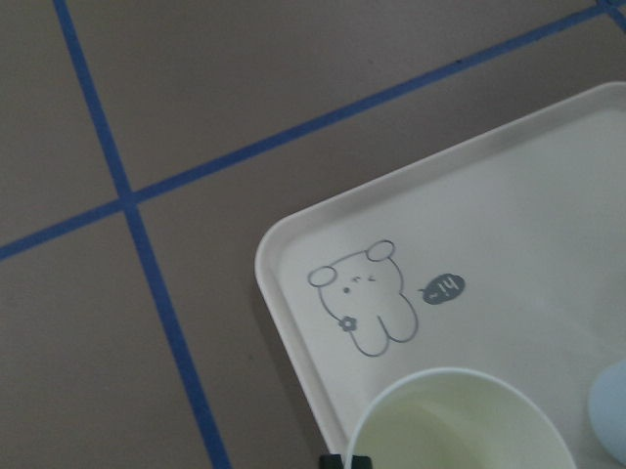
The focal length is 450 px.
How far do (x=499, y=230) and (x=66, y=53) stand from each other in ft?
1.168

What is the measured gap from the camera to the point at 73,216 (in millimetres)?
312

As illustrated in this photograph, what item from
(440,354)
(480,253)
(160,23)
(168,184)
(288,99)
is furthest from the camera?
(160,23)

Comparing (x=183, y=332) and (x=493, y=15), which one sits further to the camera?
(x=493, y=15)

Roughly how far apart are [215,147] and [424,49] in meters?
0.177

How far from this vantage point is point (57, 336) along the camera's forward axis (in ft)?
0.929

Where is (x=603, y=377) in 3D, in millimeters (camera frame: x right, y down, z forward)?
(167, 81, 261)

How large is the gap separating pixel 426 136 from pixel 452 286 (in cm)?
11.1

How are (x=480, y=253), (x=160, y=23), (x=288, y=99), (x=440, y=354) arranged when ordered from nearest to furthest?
1. (x=440, y=354)
2. (x=480, y=253)
3. (x=288, y=99)
4. (x=160, y=23)

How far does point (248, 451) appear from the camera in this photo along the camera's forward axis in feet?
0.838

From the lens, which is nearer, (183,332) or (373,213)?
(183,332)

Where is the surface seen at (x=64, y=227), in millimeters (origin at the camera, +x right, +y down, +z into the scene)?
(-170, -7, 309)

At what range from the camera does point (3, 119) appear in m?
0.343

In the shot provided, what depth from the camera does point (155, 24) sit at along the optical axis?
37.0 centimetres

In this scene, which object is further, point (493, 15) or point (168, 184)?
point (493, 15)

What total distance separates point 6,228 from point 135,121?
0.115 metres

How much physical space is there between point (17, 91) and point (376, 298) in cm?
31.6

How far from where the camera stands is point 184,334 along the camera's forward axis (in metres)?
0.280

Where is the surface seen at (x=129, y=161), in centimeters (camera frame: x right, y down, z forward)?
(-13.2, -5.4, 32.6)

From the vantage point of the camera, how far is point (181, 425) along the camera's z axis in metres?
0.262

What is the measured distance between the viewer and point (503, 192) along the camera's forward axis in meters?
0.305

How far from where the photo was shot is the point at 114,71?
13.96 inches

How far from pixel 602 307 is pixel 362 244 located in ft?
0.493
